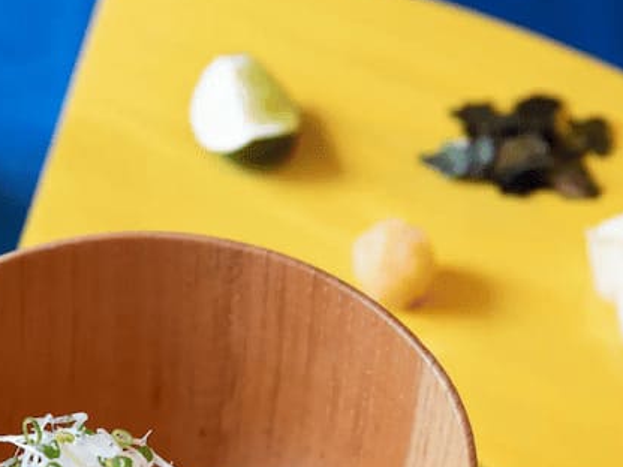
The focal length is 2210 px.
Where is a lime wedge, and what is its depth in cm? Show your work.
Pixel: (243, 113)
Opposite edges: (202, 71), (285, 157)
Size in pixels = √((285 - 202)² + (157 - 71)²) = 120 px
True size ≈ 3.1 cm
Depth = focal length · true size / size in pixels = 2210 · 3.1 / 120 = 57.1 cm
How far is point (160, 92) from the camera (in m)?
0.596
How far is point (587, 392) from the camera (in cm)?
52.6
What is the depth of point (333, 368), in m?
0.453
